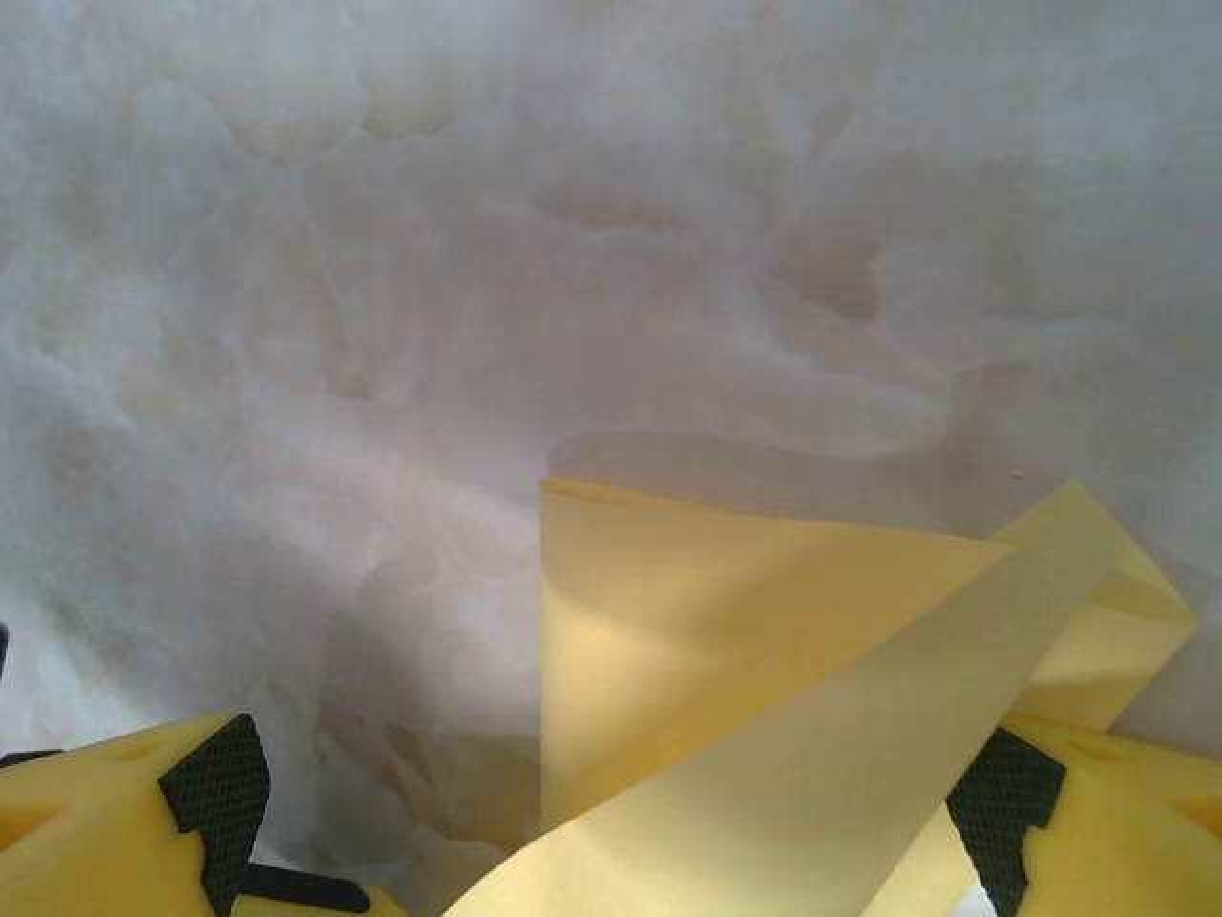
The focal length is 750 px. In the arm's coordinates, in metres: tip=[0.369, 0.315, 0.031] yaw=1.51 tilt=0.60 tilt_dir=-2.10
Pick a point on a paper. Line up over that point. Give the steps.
Paper: at (774, 692)
Spot straight below the gripper: (672, 698)
Gap right in the picture ~ 0.015 m
Gap up in the picture ~ 0.005 m
Picture right, in the arm's axes = (cos(yaw), sin(yaw)) = (cos(1.51), sin(1.51)) = (0.061, 0.998)
Picture up, in the arm's axes = (-sin(yaw), cos(yaw)) = (-0.998, 0.061)
Move = gap right * picture right + gap up * picture up = 0.015 * (0.061, 0.998) + 0.005 * (-0.998, 0.061) = (-0.004, 0.015) m
New position = tip + move = (0.369, 0.315) + (-0.004, 0.015) = (0.365, 0.330) m
Length of the move = sqrt((-0.004)**2 + 0.015**2) = 0.016 m
Already lined up (within 0.02 m)? 0.016 < 0.02, so yes
